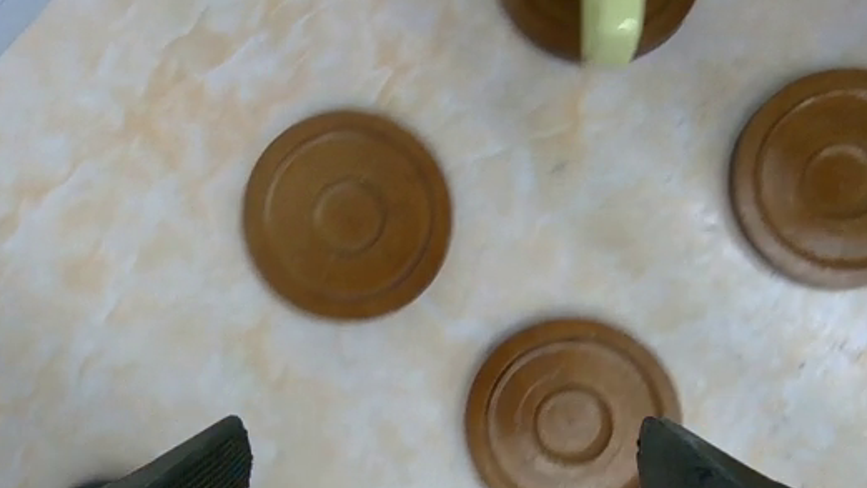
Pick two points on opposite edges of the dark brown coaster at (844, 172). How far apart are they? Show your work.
Actual size ≈ 10.7 cm
Edge pixels: (846, 70), (846, 287)
Size in pixels = 287 - 70 = 217 px
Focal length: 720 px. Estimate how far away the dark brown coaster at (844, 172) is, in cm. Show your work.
Distance from the camera = focal length * actual size / size in pixels = 720 * 10.7 / 217 = 35.5 cm
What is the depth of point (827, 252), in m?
0.36
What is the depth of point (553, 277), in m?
0.37
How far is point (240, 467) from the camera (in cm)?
14.1
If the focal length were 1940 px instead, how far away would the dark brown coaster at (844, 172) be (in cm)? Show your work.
Distance from the camera = focal length * actual size / size in pixels = 1940 * 10.7 / 217 = 95.7 cm
